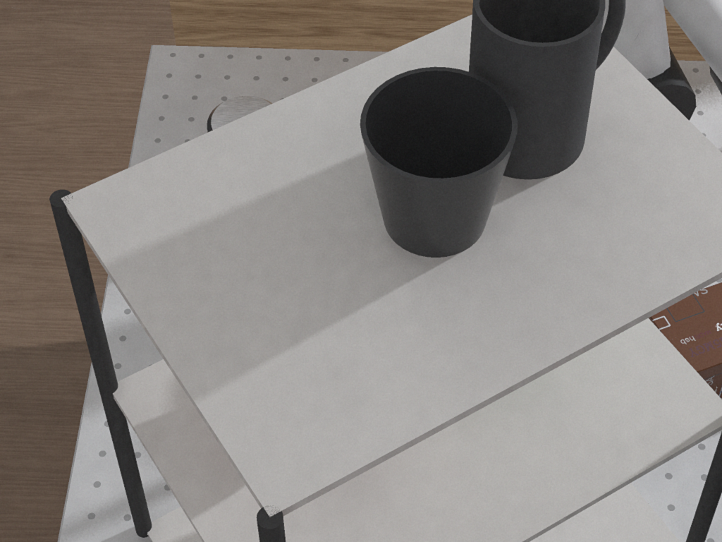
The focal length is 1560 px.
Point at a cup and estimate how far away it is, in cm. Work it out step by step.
Location: (438, 145)
Edge pixels: (398, 245), (457, 69)
Size in the image = sqrt((457 - 398)**2 + (245 - 69)**2) = 186 px
Actual size ~ 10.5 cm
Depth = focal length * actual size / size in the image = 1560 * 10.5 / 186 = 88.1 cm
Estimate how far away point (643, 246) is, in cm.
89.3
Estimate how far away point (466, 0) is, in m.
1.715
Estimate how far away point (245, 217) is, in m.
0.909
